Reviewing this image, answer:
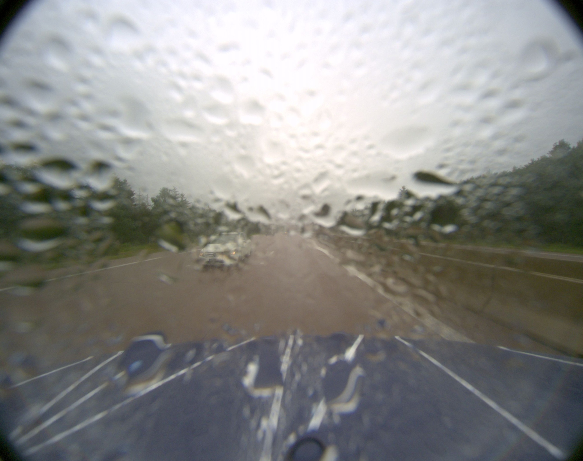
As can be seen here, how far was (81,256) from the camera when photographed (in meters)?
18.8

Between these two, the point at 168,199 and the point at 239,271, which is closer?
the point at 239,271

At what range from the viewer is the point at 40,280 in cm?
826

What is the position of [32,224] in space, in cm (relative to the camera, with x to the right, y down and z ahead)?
(-2327, -79, 1829)

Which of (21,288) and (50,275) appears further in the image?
(50,275)

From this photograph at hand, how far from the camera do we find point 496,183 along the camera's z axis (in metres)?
44.5

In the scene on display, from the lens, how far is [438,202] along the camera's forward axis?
61.8m

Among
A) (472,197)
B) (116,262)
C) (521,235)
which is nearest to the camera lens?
(116,262)

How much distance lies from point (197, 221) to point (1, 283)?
47.2m

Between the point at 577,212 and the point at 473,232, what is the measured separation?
2020 cm

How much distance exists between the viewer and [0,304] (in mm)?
5369

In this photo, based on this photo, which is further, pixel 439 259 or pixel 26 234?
pixel 26 234

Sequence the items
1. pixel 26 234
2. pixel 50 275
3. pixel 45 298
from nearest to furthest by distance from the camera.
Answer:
pixel 45 298
pixel 50 275
pixel 26 234

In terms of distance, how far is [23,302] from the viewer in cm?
538

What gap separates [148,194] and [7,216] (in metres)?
25.8

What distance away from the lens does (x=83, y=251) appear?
19106mm

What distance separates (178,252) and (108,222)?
24.4 m

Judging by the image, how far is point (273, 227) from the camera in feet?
213

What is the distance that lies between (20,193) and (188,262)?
18654 mm

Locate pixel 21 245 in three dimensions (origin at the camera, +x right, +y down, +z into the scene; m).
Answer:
(-20.20, 0.96, 15.25)

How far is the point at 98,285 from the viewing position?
6.95 metres

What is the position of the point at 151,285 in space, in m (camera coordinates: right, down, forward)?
(-4.74, 1.75, 6.87)

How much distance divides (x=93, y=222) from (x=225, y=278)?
32126mm
